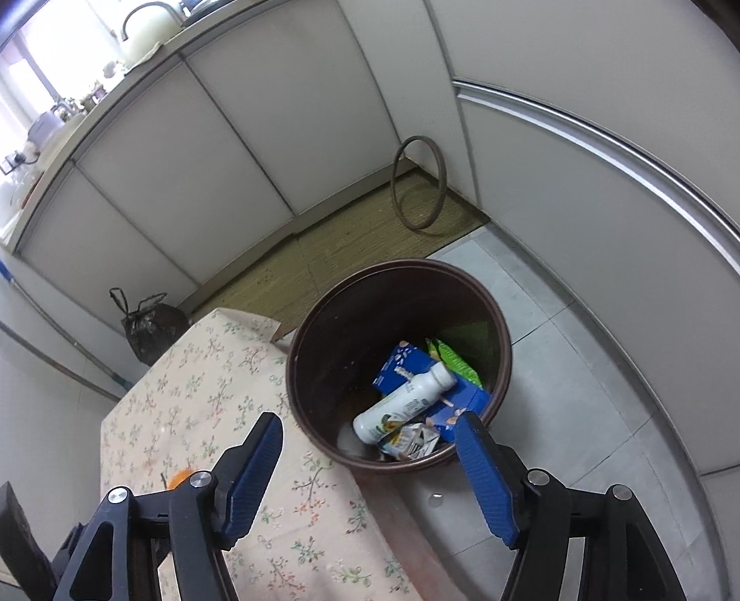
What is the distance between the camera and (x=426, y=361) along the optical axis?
468mm

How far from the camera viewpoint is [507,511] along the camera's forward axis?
61 mm

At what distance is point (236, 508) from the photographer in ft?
0.212

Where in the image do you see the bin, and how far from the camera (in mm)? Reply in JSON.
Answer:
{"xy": [367, 325], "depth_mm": 465}

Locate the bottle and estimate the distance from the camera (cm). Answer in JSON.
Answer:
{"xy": [403, 405], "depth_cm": 41.2}

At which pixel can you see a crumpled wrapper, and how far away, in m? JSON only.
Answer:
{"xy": [412, 441], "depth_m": 0.396}

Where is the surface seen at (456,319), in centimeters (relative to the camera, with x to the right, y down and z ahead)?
(12.3, 2.6, 43.0)

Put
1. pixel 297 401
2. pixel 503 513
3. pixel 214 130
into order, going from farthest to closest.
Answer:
pixel 214 130
pixel 297 401
pixel 503 513

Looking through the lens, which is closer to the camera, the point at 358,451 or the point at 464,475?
the point at 358,451

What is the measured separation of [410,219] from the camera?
0.877m

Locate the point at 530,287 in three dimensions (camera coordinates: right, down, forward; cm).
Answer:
(35.1, -3.5, 62.2)

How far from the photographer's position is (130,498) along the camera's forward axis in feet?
0.183

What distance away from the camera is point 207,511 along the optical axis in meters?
0.059

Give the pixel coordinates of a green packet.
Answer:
(456, 361)

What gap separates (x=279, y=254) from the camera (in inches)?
39.64

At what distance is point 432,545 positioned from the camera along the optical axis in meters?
0.403

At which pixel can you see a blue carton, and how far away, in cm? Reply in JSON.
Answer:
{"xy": [397, 365], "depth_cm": 49.4}

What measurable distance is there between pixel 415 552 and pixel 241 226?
0.932m

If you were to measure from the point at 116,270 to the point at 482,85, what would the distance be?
108.0cm

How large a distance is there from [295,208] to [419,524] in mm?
899

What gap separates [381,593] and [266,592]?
0.148 meters

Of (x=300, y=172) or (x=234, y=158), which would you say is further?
(x=300, y=172)
